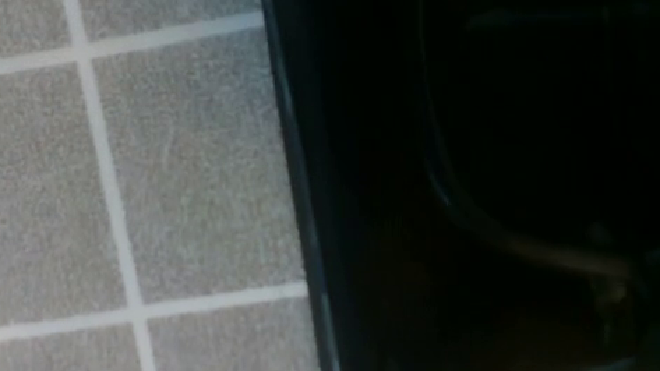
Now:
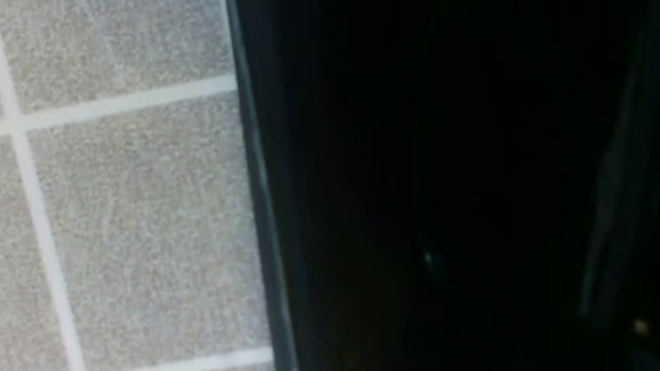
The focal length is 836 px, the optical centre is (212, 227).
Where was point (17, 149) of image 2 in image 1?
[82, 77]
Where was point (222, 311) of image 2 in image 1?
[276, 243]
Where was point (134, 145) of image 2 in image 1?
[196, 75]
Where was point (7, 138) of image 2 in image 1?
[73, 66]
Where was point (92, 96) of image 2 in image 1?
[156, 25]
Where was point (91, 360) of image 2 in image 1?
[147, 288]
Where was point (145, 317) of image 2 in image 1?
[201, 247]
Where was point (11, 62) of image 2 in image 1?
out of view
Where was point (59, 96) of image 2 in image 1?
[124, 25]
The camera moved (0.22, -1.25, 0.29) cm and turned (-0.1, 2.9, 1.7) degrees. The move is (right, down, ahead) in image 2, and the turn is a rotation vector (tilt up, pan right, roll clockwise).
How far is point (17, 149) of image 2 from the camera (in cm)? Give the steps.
In image 1: (82, 77)
Lens distortion: small
Corrected for the turn = (82, 77) rotated by (0.1, -2.9, -1.7) degrees = (34, 79)
Disparity in y = 79 − 149 = -70 px
Pixels from centre = 79 − 227 = -148 px
Depth = (focal length × move down − pixels from centre × move ahead) / disparity = (836 × (-1.25) − (-148) × 0.29) / (-70) = (-1045 − (-42.92)) / (-70) = -1002.08 / (-70) = 14.3 cm
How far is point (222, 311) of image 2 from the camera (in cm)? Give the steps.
In image 1: (276, 243)
Lens distortion: small
Corrected for the turn = (276, 243) rotated by (0.1, -2.9, -1.7) degrees = (234, 240)
Disparity in y = 240 − 311 = -71 px
Pixels from centre = 240 − 227 = 13 px
Depth = (focal length × move down − pixels from centre × move ahead) / disparity = (836 × (-1.25) − 13 × 0.29) / (-71) = (-1045 − 3.77) / (-71) = -1048.77 / (-71) = 14.8 cm
